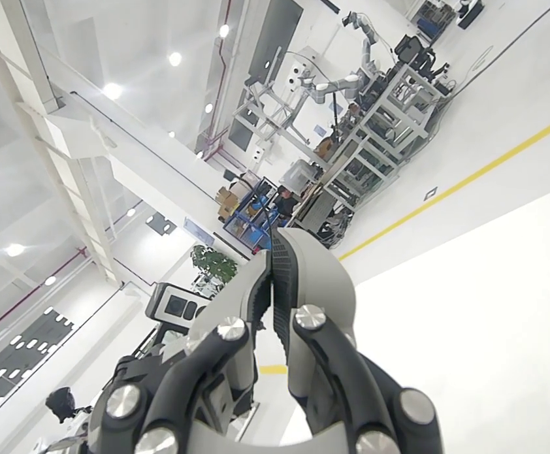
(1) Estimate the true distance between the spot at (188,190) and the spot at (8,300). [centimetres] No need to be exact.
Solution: Estimated: 424 centimetres.
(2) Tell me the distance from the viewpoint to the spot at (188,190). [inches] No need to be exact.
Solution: The spot at (188,190) sits about 156 inches away.
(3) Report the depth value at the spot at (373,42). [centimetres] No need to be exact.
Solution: 398 centimetres or so.
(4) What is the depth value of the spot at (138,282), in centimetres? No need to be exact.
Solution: It's roughly 605 centimetres from the lens.
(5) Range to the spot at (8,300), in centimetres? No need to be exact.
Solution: 510 centimetres or so.
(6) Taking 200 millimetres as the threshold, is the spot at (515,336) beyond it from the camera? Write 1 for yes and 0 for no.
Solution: 1
